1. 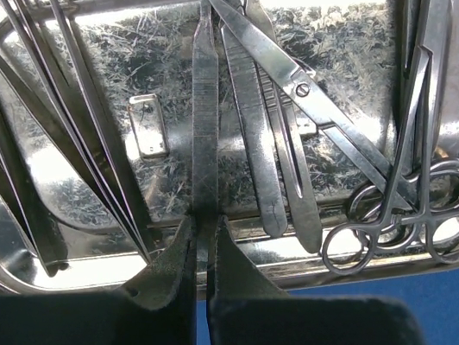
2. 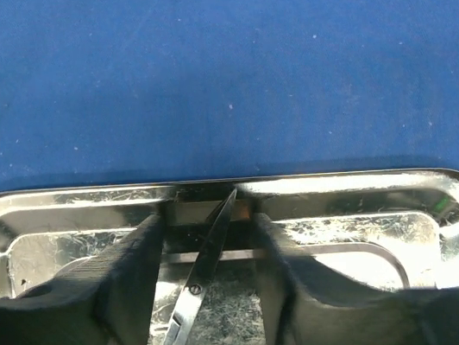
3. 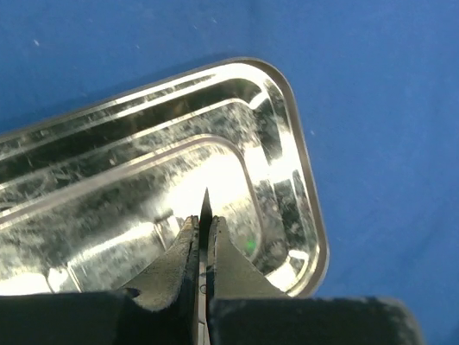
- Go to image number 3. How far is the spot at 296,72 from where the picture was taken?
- roughly 0.201m
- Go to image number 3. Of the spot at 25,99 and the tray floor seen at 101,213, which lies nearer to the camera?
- the spot at 25,99
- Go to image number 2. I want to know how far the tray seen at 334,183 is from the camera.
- roughly 0.145m
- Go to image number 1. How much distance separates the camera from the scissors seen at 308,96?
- roughly 0.124m
